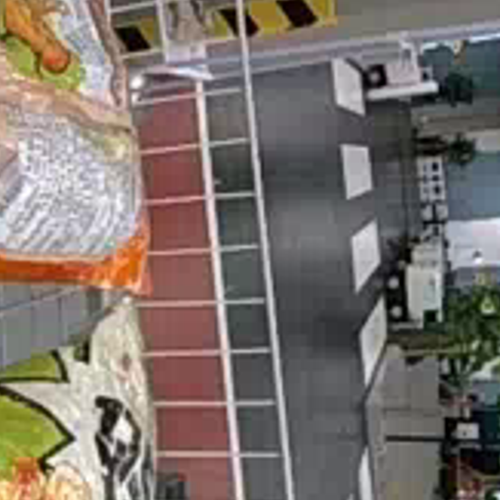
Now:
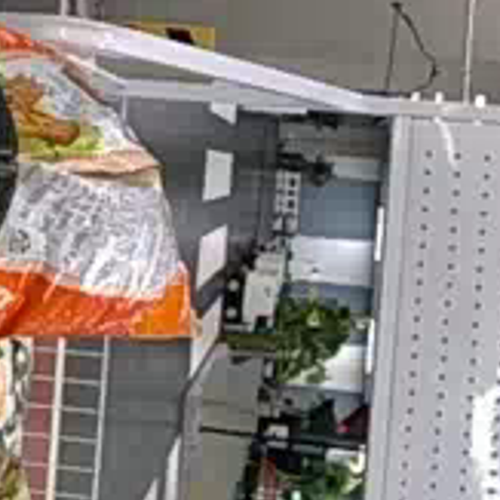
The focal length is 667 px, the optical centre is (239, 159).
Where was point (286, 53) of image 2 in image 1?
out of view
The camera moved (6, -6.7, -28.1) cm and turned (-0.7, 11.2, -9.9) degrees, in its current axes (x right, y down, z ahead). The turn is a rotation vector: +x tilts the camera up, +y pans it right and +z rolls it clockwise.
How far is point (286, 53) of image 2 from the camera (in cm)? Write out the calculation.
Same point in image 1: out of view, so can't triangulate
Depth ≈ 222.1 cm
